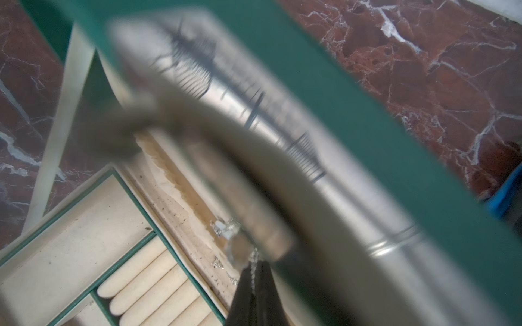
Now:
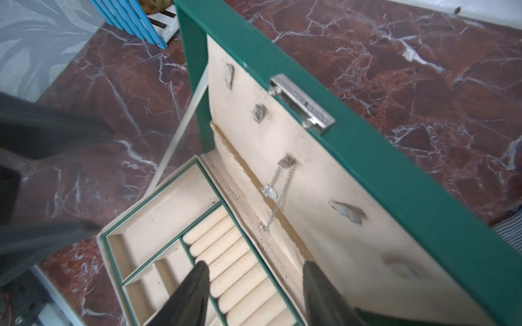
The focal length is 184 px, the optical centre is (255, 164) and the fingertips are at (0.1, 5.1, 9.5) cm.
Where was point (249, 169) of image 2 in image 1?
[193, 192]
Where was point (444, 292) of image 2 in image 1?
out of view
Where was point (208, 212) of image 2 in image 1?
[137, 246]
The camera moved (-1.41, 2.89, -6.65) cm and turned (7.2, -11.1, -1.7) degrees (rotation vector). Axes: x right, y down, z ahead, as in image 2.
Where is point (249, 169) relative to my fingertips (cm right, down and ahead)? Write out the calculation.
Same point in image 1: (193, 192)
Lens distortion: small
Without the rotation = (193, 192) rotated by (-7.2, 11.1, 1.7) degrees = (229, 213)
Shift in y = 213 − 169 = 44 px
Pixels from centre = 213 − 164 = 49 px
Depth = (focal length × move down − pixels from centre × move ahead) / shift = (184 × 2.89 − 49 × (-6.65)) / 44 = (531.76 − (-325.85)) / 44 = 857.61 / 44 = 19.5 cm
Right of the camera = (x − centre x) × depth / focal length = (249 − 255) × 19.5 / 184 = -0.6 cm
Down from the camera = (y − centre y) × depth / focal length = (169 − 164) × 19.5 / 184 = 0.5 cm
Offset = (right, down, depth) − fingertips = (-0.6, 0.5, 19.5) − (0.1, 5.1, 9.5) = (-0.7, -4.6, 10.0) cm
Between the fingers? no
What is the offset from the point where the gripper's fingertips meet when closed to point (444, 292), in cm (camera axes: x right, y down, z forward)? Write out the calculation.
Same point in image 1: out of view, so can't triangulate
Depth ≈ 8.2 cm
Right of the camera ≈ 8.5 cm
Down from the camera ≈ 5.3 cm
Offset = (right, down, depth) − fingertips = (8.5, 5.3, 8.2) − (0.1, 5.1, 9.5) = (8.4, 0.2, -1.3) cm
Between the fingers? no
